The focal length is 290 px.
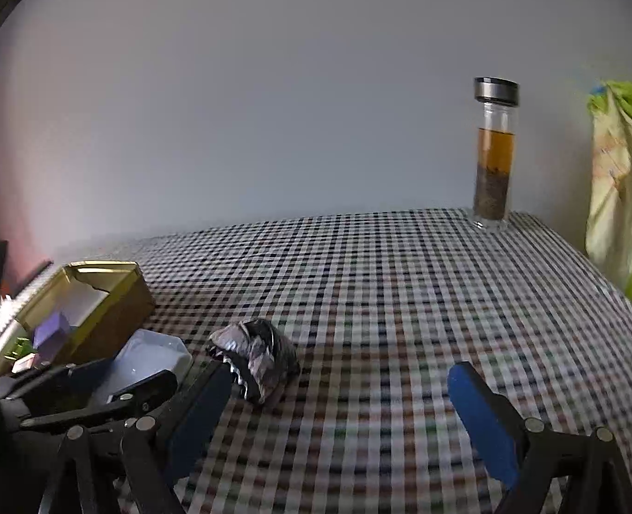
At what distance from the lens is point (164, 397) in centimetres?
13.2

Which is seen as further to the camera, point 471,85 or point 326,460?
point 471,85

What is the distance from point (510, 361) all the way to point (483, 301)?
0.236ft

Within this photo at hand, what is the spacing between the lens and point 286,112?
36.8 cm

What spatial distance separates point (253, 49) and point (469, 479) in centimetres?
50.1

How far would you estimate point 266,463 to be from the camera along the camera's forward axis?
127 mm

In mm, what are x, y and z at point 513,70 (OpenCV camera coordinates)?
(290, -299, 286)

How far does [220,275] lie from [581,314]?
389 millimetres

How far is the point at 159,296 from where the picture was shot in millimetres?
288

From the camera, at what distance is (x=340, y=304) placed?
0.244 metres

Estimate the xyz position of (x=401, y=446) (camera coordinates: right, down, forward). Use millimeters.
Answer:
(46, 104, 126)

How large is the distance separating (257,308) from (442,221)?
0.282 metres

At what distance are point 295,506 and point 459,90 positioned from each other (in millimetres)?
483

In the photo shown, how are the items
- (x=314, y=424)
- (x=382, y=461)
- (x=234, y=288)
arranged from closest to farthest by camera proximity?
(x=382, y=461) → (x=314, y=424) → (x=234, y=288)

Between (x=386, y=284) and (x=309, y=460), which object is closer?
(x=309, y=460)

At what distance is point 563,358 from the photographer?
0.147 metres

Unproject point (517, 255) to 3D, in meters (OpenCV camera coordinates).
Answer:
(0.245, -0.008, 0.284)

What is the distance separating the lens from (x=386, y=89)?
0.339m

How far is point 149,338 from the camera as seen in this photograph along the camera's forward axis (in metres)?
0.178

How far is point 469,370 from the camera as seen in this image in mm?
89

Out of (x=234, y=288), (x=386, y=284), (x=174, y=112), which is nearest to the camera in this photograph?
(x=386, y=284)

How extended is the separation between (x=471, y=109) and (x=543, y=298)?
28.7cm

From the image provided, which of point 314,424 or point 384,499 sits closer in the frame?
point 384,499
